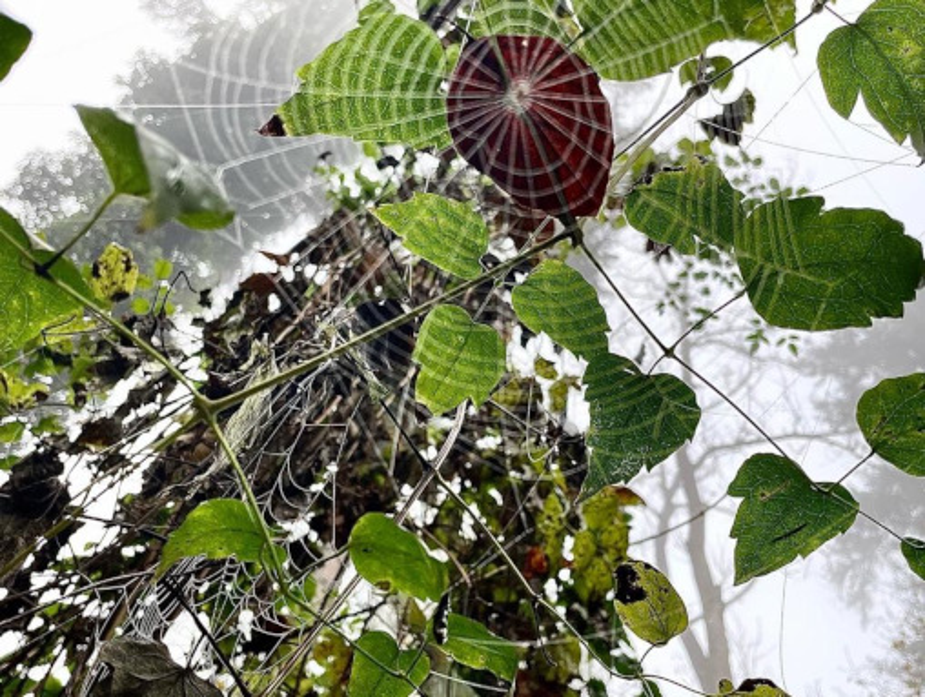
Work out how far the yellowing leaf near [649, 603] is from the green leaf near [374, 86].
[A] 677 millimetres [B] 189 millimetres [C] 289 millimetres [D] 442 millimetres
[C] 289 millimetres
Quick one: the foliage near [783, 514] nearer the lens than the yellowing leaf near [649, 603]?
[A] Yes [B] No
[A] Yes
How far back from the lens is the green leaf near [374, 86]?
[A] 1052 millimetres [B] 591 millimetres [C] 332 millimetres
[C] 332 millimetres
